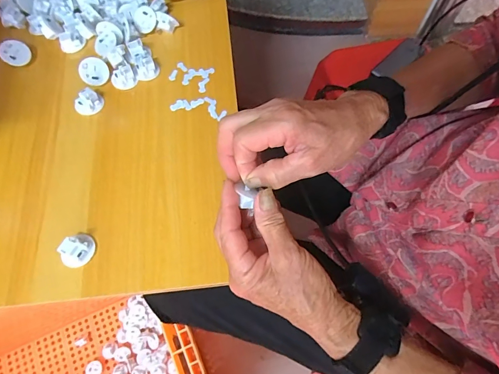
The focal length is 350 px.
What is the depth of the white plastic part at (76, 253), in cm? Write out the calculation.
Edges: (56, 250), (96, 250)
Actual size ≈ 3.9 cm
Apparent size = 96 - 56 = 40 px
Distance from the camera = focal length × actual size / apparent size = 350 × 3.9 / 40 = 34.1 cm
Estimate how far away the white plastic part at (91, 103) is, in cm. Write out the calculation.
Edges: (74, 101), (104, 101)
Actual size ≈ 3.6 cm
Apparent size = 104 - 74 = 30 px
Distance from the camera = focal length × actual size / apparent size = 350 × 3.6 / 30 = 42.0 cm
